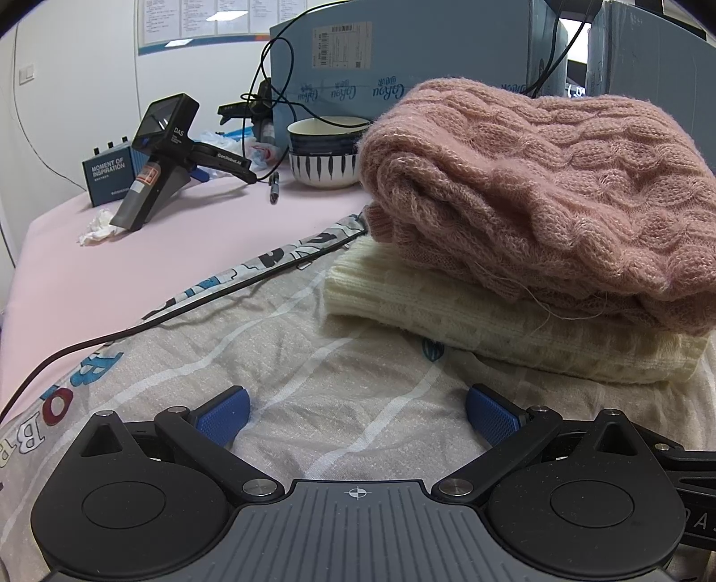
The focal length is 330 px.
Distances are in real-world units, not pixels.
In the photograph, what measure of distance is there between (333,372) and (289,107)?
1.731 ft

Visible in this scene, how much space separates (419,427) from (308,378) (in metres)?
0.057

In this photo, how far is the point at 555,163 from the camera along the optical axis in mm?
139

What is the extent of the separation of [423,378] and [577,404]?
8.4 cm

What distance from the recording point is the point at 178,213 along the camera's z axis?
387 mm

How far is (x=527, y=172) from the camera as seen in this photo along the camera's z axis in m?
0.120

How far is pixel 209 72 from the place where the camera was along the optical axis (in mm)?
1495

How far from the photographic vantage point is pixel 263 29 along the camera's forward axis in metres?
1.551

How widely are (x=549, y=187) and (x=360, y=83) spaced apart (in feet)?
1.323

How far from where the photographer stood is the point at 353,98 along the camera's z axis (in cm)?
42.3

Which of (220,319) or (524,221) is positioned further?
(220,319)

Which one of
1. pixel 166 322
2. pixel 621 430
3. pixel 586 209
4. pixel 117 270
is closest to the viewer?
pixel 621 430

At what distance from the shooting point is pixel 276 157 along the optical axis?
0.551 meters

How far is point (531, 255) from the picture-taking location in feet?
0.379

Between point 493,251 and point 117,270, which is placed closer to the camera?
point 493,251

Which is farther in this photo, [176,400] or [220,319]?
[220,319]

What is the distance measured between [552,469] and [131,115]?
82.35 inches

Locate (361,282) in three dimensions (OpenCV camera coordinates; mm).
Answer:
(1, -13, 169)

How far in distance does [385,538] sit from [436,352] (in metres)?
0.127

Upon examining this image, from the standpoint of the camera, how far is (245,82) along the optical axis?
67.10 inches

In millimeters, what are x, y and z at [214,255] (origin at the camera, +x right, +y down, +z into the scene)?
(-136, -49, 290)

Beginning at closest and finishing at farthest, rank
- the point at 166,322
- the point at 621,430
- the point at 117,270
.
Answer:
the point at 621,430 → the point at 166,322 → the point at 117,270

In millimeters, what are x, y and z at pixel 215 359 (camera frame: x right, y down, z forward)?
(-77, 27, 165)
